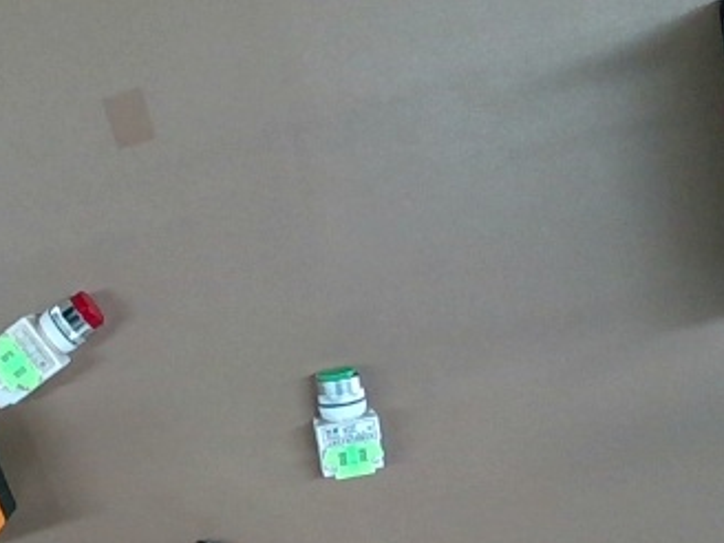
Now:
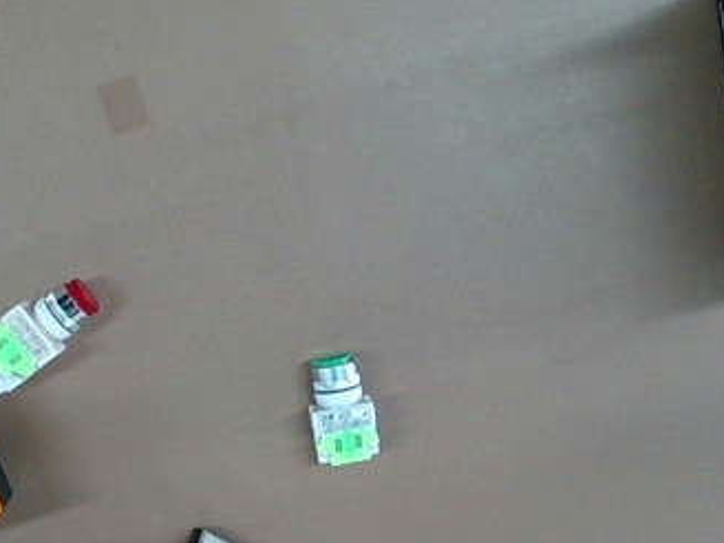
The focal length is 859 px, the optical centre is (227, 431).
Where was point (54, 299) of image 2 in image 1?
[59, 311]
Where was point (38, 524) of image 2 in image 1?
[42, 536]
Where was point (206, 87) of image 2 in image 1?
[212, 101]
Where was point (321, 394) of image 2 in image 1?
[325, 407]
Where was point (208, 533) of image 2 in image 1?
out of view
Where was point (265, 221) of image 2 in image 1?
[271, 235]
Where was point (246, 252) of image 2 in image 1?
[251, 266]
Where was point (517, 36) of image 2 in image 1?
[522, 51]
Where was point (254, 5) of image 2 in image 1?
[260, 20]
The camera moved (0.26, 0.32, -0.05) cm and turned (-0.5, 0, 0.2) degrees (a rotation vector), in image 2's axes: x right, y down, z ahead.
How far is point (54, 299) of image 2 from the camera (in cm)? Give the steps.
Match in image 1: (59, 311)
Lens distortion: small
Corrected for the turn = (59, 311) rotated by (0.5, 0, -0.2) degrees = (58, 304)
Shift in y = 304 − 299 = 5 px, too small to triangulate
Estimated depth ≈ 49.6 cm
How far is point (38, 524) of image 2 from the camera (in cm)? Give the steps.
Match in image 1: (42, 536)
Lens distortion: small
Corrected for the turn = (42, 536) rotated by (0.5, 0, -0.2) degrees = (43, 529)
Shift in x = 43 − 38 = 5 px, too small to triangulate
Estimated depth ≈ 55.1 cm
